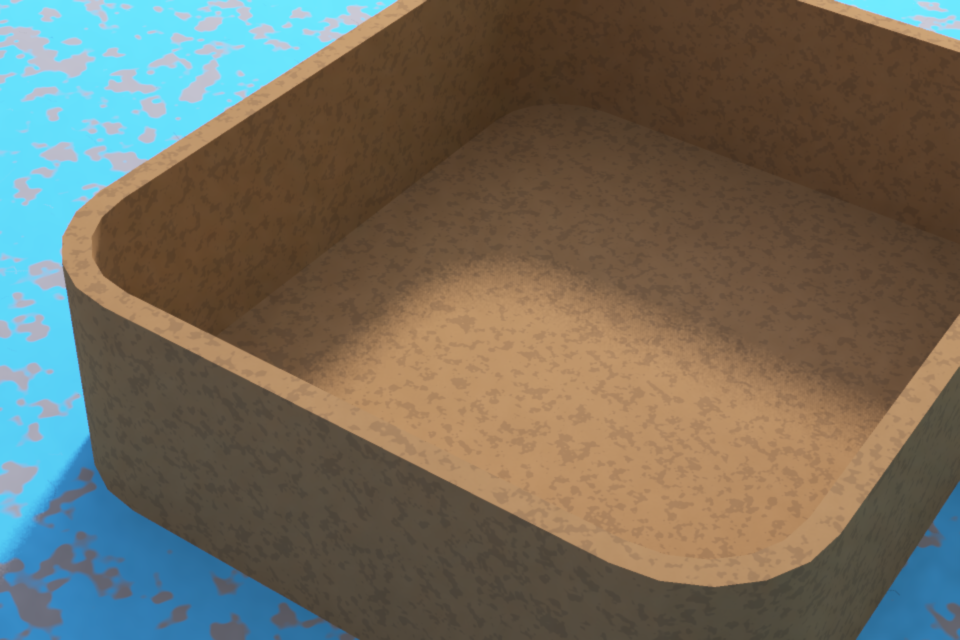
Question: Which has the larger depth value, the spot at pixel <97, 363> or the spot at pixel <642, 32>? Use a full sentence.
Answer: From the camera's viewpoint, the farther of the spot at pixel <97, 363> and the spot at pixel <642, 32> is the spot at pixel <642, 32>.

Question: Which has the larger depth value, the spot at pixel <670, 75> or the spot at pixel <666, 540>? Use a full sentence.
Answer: From the camera's viewpoint, the farther of the spot at pixel <670, 75> and the spot at pixel <666, 540> is the spot at pixel <670, 75>.

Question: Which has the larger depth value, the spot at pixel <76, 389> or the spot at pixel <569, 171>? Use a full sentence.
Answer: From the camera's viewpoint, the farther of the spot at pixel <76, 389> and the spot at pixel <569, 171> is the spot at pixel <569, 171>.

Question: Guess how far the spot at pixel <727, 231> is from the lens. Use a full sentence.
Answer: The z-distance from the camera to the spot at pixel <727, 231> is 538 mm.

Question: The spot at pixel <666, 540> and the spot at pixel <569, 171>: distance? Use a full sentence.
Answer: Measured in 3D, the distance from the spot at pixel <666, 540> to the spot at pixel <569, 171> is 172 mm.

